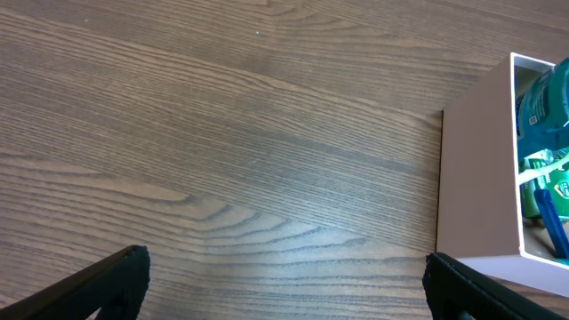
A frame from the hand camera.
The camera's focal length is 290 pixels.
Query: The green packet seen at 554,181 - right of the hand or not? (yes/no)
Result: yes
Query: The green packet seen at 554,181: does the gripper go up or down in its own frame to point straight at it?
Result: Go down.
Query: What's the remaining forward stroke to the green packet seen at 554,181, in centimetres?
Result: 19.3 cm from the fingertips.
